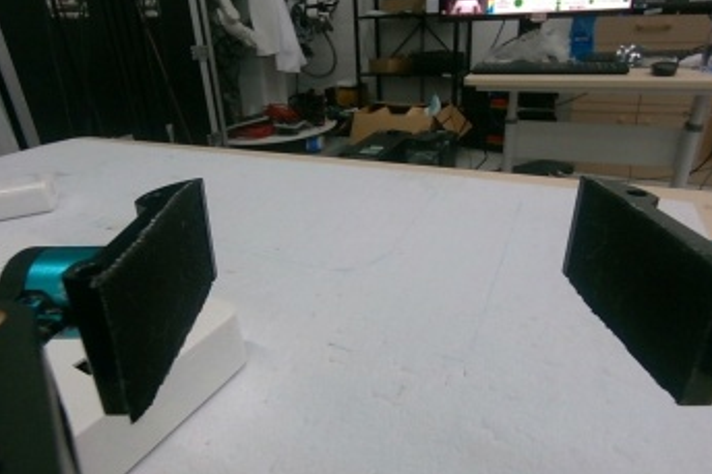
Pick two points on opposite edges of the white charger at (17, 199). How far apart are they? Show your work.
Physical span: about 3.5 cm
Edge pixels: (14, 178), (21, 216)
Apparent span = sqrt((21 - 14)^2 + (216 - 178)^2) = 39 px
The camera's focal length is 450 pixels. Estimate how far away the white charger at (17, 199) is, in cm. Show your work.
Depth = focal length * physical span / apparent span = 450 * 3.5 / 39 = 40.4 cm
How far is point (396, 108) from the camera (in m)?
2.886
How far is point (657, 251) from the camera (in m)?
0.080
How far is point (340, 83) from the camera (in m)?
3.455
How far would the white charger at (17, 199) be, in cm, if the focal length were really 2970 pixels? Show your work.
Depth = focal length * physical span / apparent span = 2970 * 3.5 / 39 = 266.5 cm
